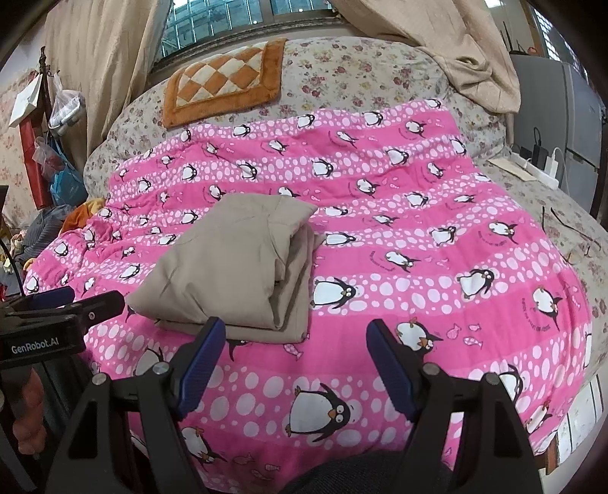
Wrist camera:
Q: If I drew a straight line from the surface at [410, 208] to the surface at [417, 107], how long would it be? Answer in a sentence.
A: In the real scene, the surface at [410, 208] and the surface at [417, 107] are separated by 28.3 centimetres, point to point.
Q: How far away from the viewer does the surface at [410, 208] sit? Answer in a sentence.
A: The surface at [410, 208] has a depth from the camera of 42.7 centimetres.
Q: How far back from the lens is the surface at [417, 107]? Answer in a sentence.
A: The distance from the camera to the surface at [417, 107] is 43.0 centimetres.
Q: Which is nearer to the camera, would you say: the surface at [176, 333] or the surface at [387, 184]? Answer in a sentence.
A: Between the surface at [176, 333] and the surface at [387, 184], the one closer to the camera is the surface at [176, 333].
